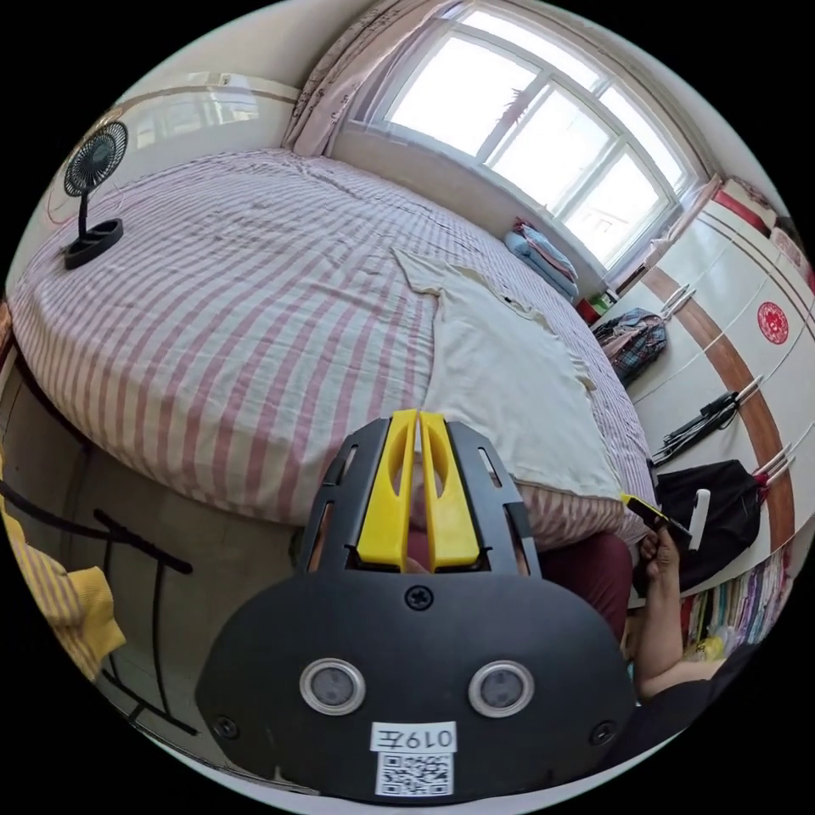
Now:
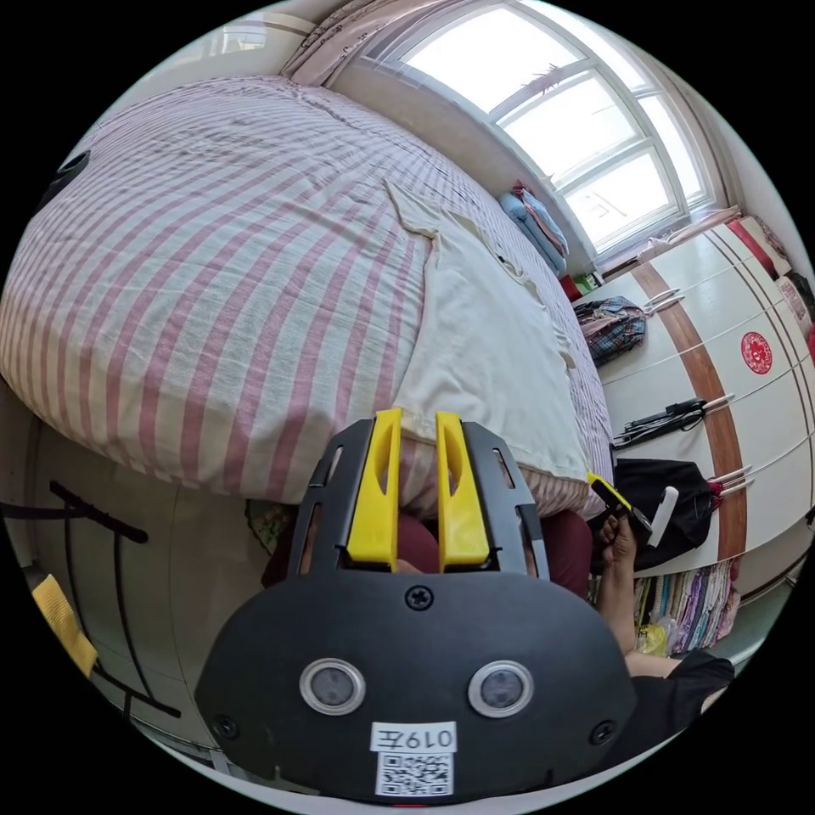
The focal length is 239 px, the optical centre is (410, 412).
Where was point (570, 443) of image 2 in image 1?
[594, 462]
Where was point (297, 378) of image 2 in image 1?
[335, 420]
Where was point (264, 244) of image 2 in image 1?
[301, 321]
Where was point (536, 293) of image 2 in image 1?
[546, 325]
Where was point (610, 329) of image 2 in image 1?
[633, 344]
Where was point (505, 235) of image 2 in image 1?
[511, 275]
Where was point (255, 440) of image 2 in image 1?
[305, 465]
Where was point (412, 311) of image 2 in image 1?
[424, 362]
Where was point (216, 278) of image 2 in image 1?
[269, 350]
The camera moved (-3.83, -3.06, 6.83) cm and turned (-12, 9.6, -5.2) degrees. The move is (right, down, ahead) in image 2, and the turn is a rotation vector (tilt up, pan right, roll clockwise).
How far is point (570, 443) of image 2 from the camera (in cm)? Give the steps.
Same point in image 1: (594, 462)
Lens distortion: too large to triangulate
Estimated depth: about 59.8 cm
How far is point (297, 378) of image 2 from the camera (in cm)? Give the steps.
Same point in image 1: (335, 420)
Lens distortion: too large to triangulate
Estimated depth: about 23.1 cm
